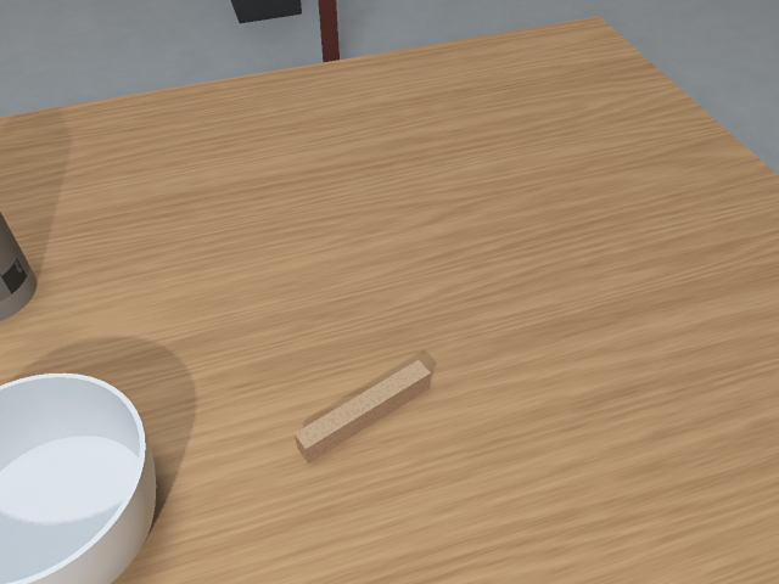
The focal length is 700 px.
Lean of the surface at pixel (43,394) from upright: 4°
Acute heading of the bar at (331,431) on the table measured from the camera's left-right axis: 36°
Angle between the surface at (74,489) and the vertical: 90°
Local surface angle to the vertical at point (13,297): 1°
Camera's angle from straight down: 42°
